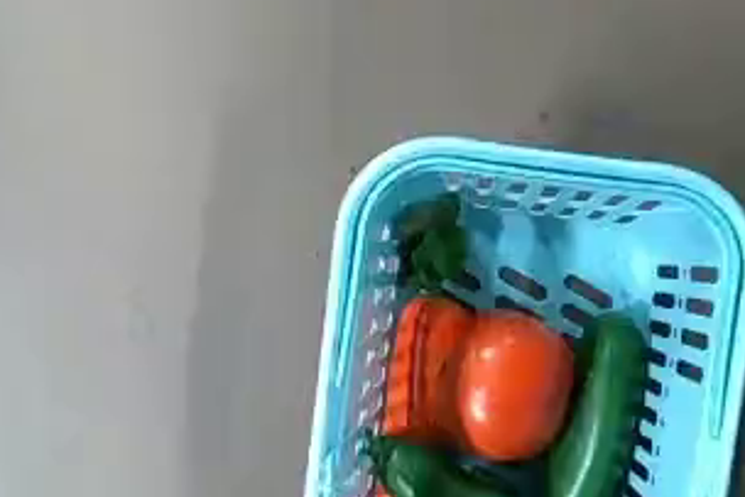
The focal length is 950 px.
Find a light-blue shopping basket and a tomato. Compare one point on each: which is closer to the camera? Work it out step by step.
Light-blue shopping basket: pixel (547, 165), depth ~ 43.6 cm
Tomato: pixel (510, 385), depth ~ 52.7 cm
Compare the depths: 43.6 < 52.7
Closer to the camera: light-blue shopping basket
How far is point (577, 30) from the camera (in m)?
0.57
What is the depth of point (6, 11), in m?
0.58
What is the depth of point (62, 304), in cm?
59.9
